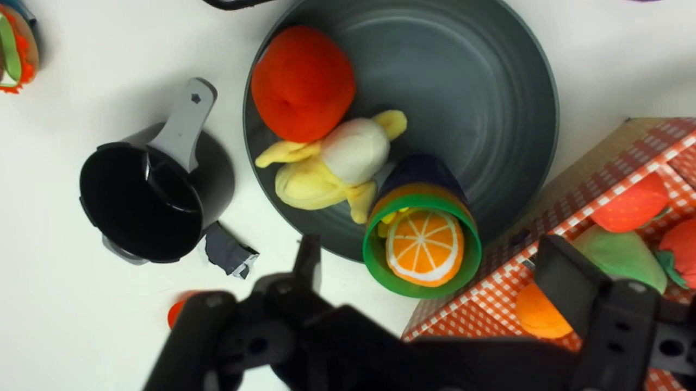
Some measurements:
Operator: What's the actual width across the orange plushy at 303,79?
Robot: 7.1 cm
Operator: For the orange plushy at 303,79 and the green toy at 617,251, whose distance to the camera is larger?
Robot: the green toy
